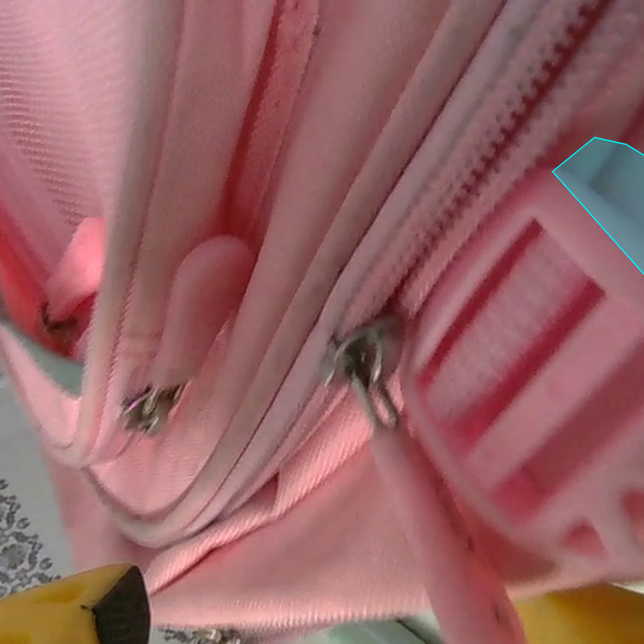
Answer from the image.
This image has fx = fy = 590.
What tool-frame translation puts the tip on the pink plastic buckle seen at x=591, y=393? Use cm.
2.8 centimetres to the right, 4.3 centimetres up, 1.3 centimetres back.

